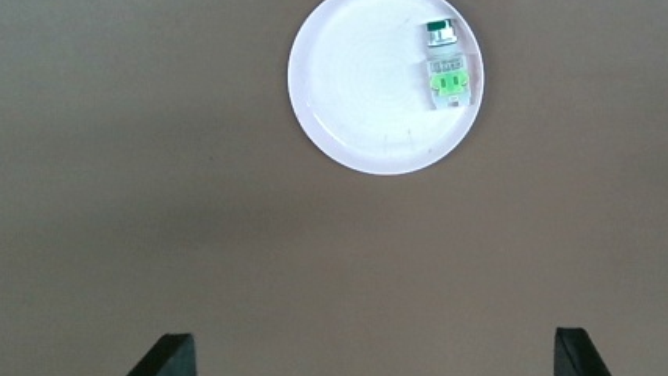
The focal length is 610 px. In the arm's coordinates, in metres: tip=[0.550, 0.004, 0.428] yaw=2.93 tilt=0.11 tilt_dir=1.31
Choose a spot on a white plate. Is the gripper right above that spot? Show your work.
White plate: pixel (359, 83)
Going straight down, the gripper lands at: (409, 90)
Error right in the image ≈ -0.048 m
Error up in the image ≈ 0.007 m
Image right, in the arm's axes = (cos(yaw), sin(yaw)) = (cos(2.93), sin(2.93)) = (-0.978, 0.210)
Image up, in the arm's axes = (-sin(yaw), cos(yaw)) = (-0.210, -0.978)
Move = error right · image right + error up · image up = -0.048 · (-0.978, 0.210) + 0.007 · (-0.210, -0.978) = (0.045, -0.017) m
Goal = tip + move = (0.550, 0.004) + (0.045, -0.017) = (0.595, -0.013) m
Length of the move = √(0.045² + (-0.017)²) = 0.048 m
Lined up (within 0.02 m)? 0.048 ≥ 0.02, so no
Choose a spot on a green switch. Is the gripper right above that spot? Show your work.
Green switch: pixel (443, 68)
Going straight down, the gripper lands at: (409, 90)
Error right in the image ≈ 0.033 m
Error up in the image ≈ 0.024 m
Image right, in the arm's axes = (cos(yaw), sin(yaw)) = (cos(2.93), sin(2.93)) = (-0.978, 0.210)
Image up, in the arm's axes = (-sin(yaw), cos(yaw)) = (-0.210, -0.978)
Move = error right · image right + error up · image up = 0.033 · (-0.978, 0.210) + 0.024 · (-0.210, -0.978) = (-0.037, -0.017) m
Goal = tip + move = (0.550, 0.004) + (-0.037, -0.017) = (0.513, -0.013) m
Length of the move = √((-0.037)² + (-0.017)²) = 0.041 m
Lined up (within 0.02 m)? 0.041 ≥ 0.02, so no
